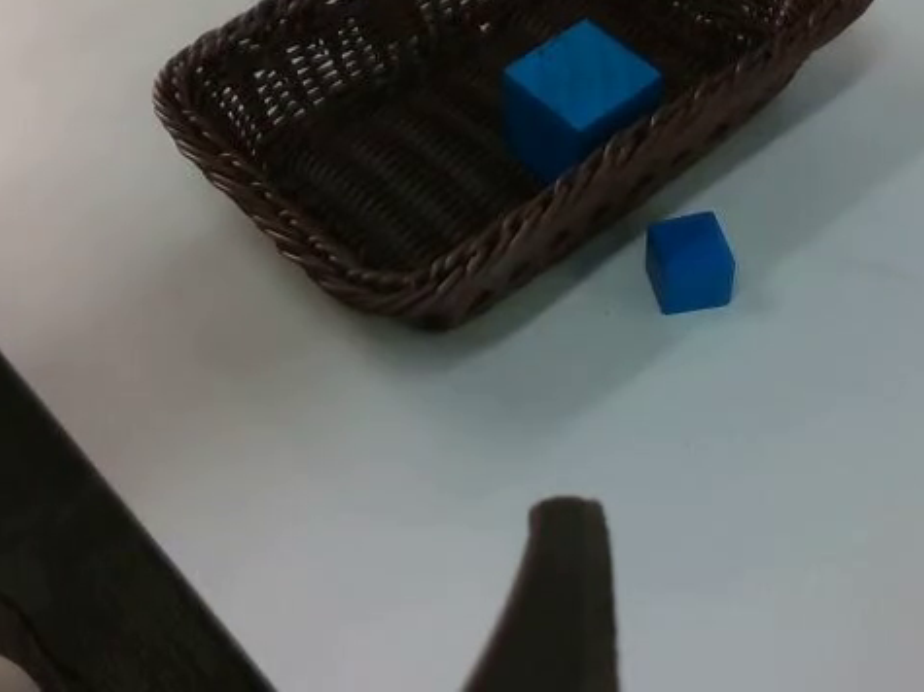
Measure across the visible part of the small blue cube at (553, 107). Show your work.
True size ≈ 6.8 cm
Opposite edges: (508, 140), (631, 51)
Apparent size = √((631 − 508)² + (140 − 51)²) = 152 px
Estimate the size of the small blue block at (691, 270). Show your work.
True size ≈ 3.9 cm
Opposite edges: (681, 216), (699, 308)
Apparent size = √((699 − 681)² + (308 − 216)²) = 94 px
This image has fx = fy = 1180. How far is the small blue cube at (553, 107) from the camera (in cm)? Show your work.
Distance from the camera = focal length × true size / apparent size = 1180 × 6.8 / 152 = 52.8 cm
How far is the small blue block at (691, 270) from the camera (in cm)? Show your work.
Distance from the camera = focal length × true size / apparent size = 1180 × 3.9 / 94 = 49.0 cm
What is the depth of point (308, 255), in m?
0.450
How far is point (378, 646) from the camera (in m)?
0.413
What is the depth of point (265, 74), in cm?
55.2
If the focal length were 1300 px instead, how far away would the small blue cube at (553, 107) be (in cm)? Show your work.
Distance from the camera = focal length × true size / apparent size = 1300 × 6.8 / 152 = 58.2 cm
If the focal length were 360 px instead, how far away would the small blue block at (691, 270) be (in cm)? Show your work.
Distance from the camera = focal length × true size / apparent size = 360 × 3.9 / 94 = 14.9 cm
